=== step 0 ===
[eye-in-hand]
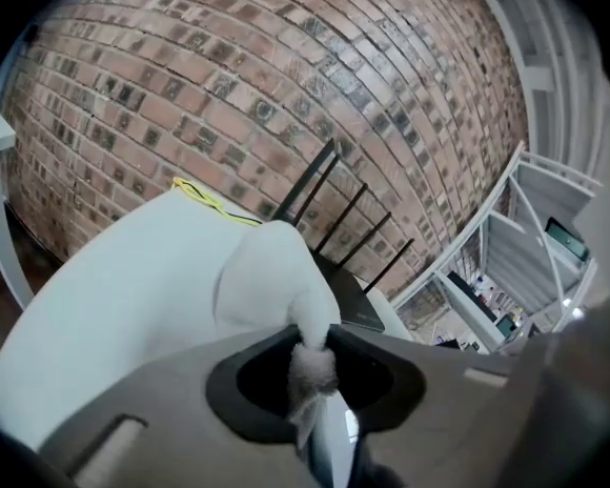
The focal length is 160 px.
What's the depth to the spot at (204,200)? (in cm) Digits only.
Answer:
27.2
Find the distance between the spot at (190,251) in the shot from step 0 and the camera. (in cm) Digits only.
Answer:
17.8
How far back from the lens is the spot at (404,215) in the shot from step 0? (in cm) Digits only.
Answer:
48.9
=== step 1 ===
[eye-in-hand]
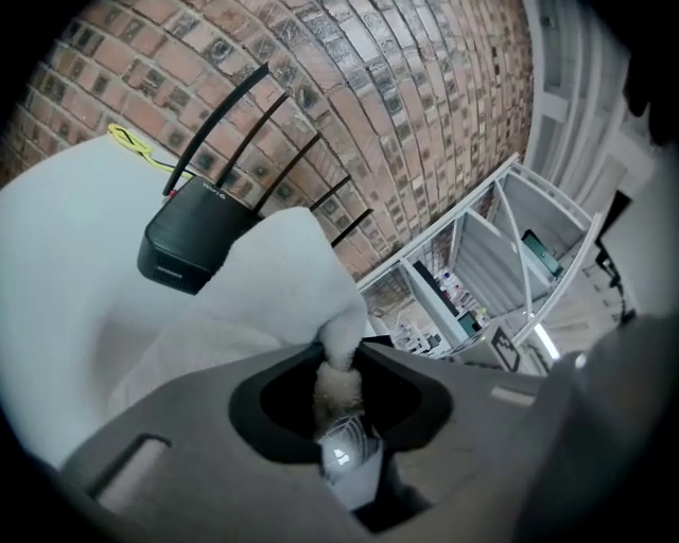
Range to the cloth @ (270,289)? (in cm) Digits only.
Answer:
9.6
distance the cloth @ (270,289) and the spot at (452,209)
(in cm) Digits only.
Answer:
86.1
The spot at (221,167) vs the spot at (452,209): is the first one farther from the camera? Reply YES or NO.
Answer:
NO.
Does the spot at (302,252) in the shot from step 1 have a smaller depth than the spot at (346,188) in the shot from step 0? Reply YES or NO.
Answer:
YES.
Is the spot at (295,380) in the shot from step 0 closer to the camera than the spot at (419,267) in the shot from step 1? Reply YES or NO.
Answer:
YES.
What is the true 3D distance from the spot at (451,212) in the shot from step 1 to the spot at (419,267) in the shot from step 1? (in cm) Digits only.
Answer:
30.9
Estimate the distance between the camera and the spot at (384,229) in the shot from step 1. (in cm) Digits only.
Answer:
62.6
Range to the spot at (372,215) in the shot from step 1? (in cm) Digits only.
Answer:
55.0
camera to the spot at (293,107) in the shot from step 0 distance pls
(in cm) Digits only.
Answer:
28.7
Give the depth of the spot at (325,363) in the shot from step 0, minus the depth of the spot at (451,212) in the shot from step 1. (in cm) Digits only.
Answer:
-56.9
